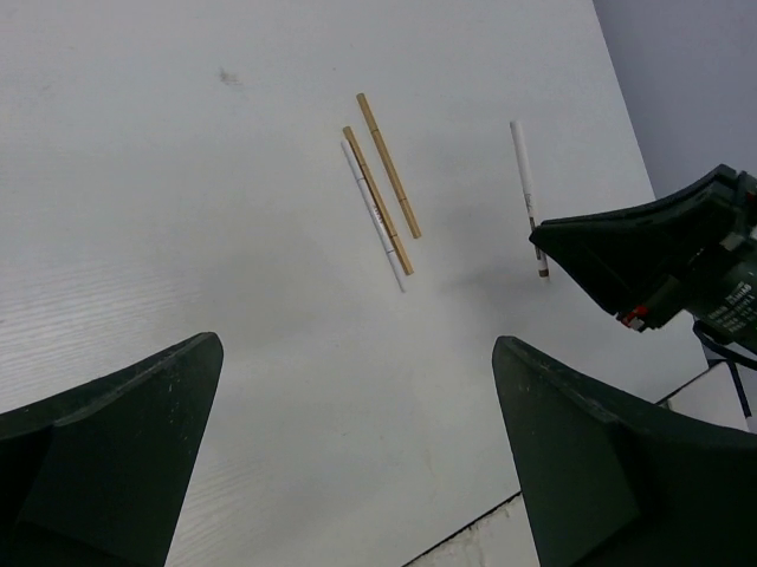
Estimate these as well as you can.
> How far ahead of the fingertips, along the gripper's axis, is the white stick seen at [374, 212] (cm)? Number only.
25.0
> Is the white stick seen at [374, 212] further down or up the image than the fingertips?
up
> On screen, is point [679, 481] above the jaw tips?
no
